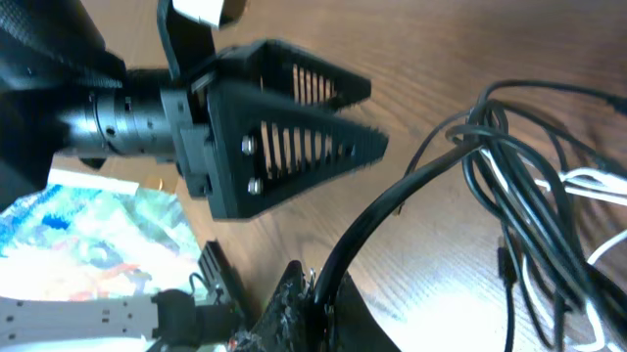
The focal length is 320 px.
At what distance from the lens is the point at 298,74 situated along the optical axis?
22.1cm

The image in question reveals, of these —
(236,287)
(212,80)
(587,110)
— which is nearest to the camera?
(212,80)

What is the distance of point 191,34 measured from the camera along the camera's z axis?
0.160m

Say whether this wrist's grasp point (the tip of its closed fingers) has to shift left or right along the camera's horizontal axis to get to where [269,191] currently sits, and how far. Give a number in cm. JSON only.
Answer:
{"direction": "left", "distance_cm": 1.9}

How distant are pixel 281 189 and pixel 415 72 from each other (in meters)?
0.318

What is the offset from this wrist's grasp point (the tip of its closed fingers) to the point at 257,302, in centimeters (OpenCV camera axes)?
(-9.3, 18.8, 45.6)

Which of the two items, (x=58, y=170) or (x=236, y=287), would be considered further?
(x=58, y=170)

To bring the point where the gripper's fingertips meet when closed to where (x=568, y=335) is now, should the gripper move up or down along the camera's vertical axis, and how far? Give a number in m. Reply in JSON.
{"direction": "down", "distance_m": 0.088}

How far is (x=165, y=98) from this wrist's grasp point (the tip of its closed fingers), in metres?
0.104

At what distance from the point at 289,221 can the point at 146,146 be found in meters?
0.371

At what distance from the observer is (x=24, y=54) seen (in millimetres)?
147

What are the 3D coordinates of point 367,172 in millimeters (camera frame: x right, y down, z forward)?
(76, -3, 425)

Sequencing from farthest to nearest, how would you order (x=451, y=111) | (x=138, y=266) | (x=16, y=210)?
(x=138, y=266) → (x=16, y=210) → (x=451, y=111)

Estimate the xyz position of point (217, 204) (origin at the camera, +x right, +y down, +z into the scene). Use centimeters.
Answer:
(-4.2, 1.4, 14.5)

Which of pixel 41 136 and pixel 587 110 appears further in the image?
pixel 587 110

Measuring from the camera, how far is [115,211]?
0.957 metres

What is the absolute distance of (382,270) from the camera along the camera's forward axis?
14.82 inches

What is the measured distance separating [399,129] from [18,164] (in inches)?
14.14

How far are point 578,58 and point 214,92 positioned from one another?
31.6cm

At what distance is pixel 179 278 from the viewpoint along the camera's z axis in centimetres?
114.6

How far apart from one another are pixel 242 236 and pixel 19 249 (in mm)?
709

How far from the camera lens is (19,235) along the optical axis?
2.796 feet

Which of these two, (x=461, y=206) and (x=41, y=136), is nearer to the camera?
(x=41, y=136)

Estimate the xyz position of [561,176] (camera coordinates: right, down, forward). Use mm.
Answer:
(211, 2, 264)

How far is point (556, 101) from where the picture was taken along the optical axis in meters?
0.279

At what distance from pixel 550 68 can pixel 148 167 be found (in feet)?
3.238

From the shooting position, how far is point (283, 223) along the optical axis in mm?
540
